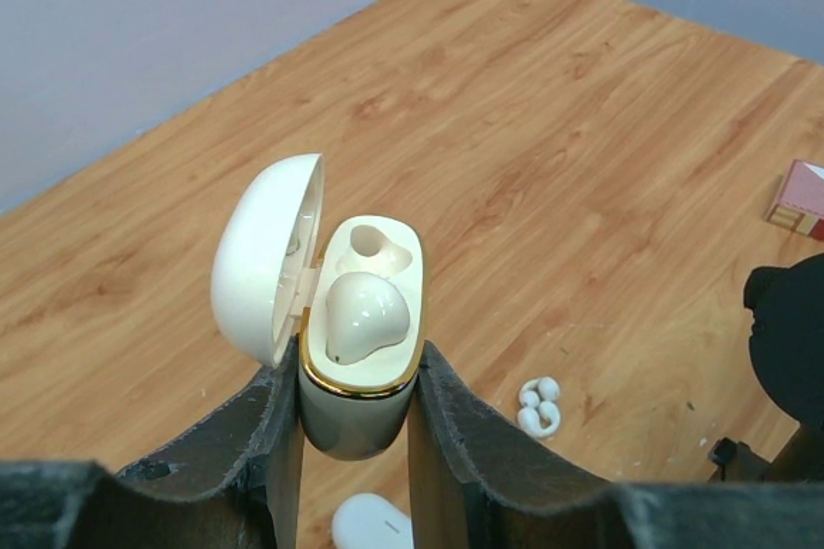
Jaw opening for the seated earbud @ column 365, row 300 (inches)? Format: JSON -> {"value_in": 0.6}
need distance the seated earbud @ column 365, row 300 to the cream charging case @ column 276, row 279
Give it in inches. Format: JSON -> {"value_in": 0.6}
